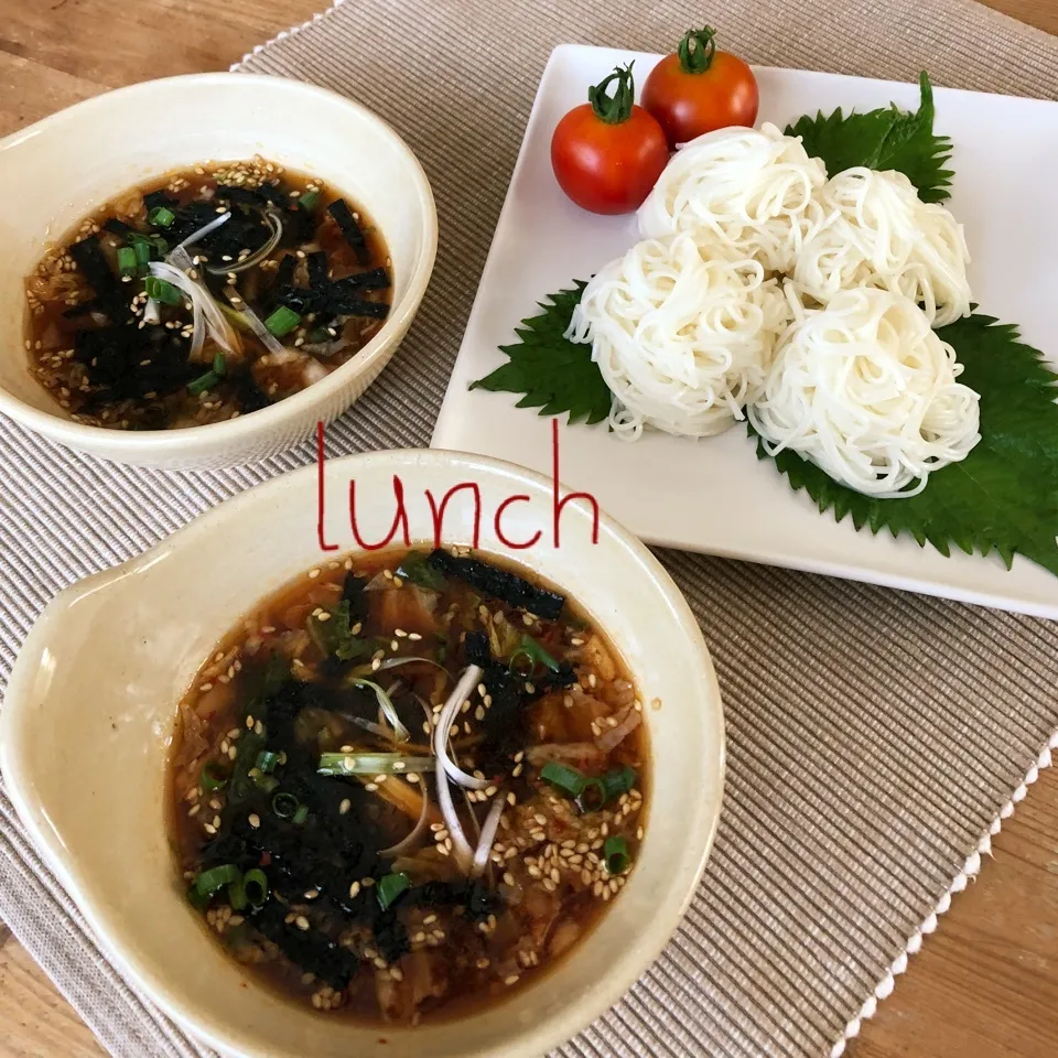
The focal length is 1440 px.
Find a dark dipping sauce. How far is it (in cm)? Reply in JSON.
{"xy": [348, 826], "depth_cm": 32.1}
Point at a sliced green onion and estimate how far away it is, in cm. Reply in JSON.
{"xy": [374, 764], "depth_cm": 32.4}
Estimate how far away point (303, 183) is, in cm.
42.2
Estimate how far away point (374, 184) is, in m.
0.405
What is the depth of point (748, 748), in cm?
35.6
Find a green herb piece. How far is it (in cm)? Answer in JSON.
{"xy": [883, 143], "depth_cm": 42.7}
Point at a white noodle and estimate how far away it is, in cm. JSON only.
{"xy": [867, 395], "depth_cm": 37.2}
